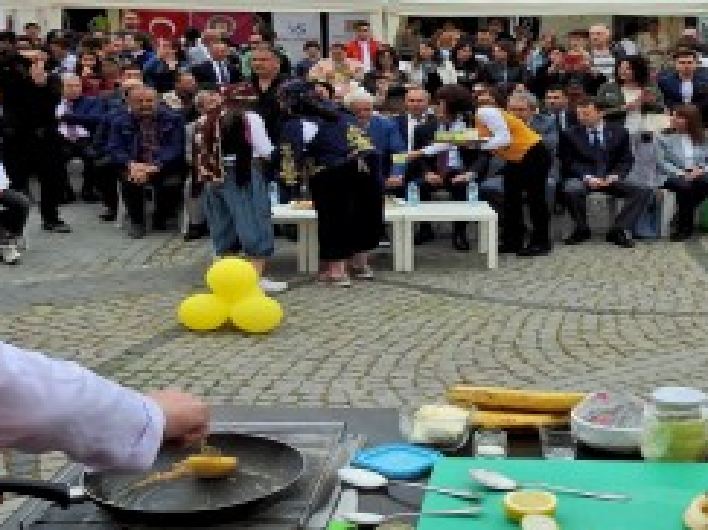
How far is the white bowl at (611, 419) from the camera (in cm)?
265.0
